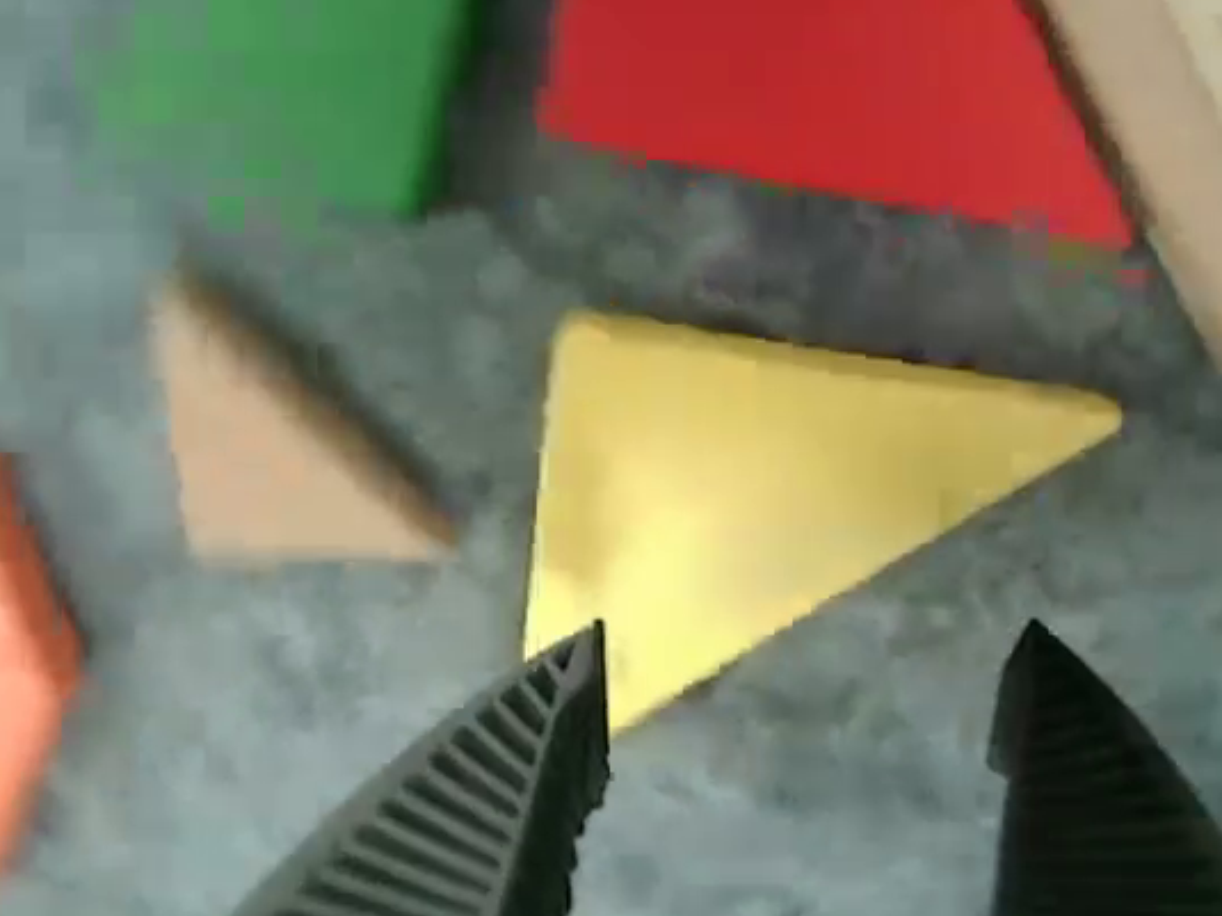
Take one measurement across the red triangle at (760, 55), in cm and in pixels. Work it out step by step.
Physical span ≈ 5.7 cm
Endpoints: (557, 18), (1076, 114)
Span in the image = √((1076 - 557)² + (114 - 18)²) = 528 px
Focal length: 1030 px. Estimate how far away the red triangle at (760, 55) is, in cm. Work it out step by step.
Depth = focal length · physical span / span in the image = 1030 · 5.7 / 528 = 11.1 cm
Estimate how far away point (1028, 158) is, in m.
0.12
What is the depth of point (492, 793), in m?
0.10
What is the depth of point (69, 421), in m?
0.14
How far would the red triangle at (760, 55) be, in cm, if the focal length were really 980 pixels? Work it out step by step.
Depth = focal length · physical span / span in the image = 980 · 5.7 / 528 = 10.6 cm
